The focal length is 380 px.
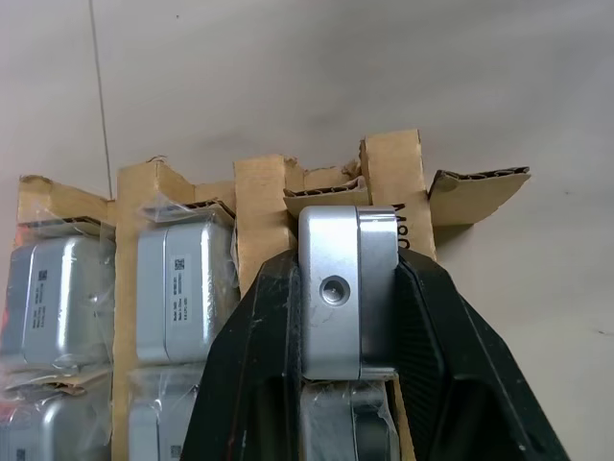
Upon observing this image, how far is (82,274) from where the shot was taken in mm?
117

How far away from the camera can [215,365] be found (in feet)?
0.206

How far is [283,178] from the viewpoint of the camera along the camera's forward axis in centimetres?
12.3

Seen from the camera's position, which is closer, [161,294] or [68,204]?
[161,294]

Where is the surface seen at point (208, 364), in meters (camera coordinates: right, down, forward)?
(-0.016, 0.022, 0.063)

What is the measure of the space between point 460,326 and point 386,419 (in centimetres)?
4.0

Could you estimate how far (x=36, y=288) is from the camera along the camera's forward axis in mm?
115

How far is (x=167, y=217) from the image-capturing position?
120 mm

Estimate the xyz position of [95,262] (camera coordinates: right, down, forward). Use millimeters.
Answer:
(-68, 9, 121)

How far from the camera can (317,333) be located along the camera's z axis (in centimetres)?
8.2

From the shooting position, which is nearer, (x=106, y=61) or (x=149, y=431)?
(x=149, y=431)

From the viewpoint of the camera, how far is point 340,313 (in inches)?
3.26

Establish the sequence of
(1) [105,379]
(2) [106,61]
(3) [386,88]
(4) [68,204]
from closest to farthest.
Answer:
(1) [105,379]
(4) [68,204]
(3) [386,88]
(2) [106,61]

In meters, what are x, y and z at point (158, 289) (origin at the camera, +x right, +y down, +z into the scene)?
(-0.045, 0.017, 0.114)

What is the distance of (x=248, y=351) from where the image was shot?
0.063 metres

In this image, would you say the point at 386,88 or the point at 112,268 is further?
the point at 386,88

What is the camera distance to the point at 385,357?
0.270 feet

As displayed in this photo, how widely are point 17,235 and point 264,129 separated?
0.327 ft

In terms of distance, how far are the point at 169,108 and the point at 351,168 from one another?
9.9 cm

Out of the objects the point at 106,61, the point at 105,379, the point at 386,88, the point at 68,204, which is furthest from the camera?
the point at 106,61

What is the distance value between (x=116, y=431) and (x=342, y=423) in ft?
0.226

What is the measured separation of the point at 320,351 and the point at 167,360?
2.10 inches

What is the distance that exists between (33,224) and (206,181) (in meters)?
0.066
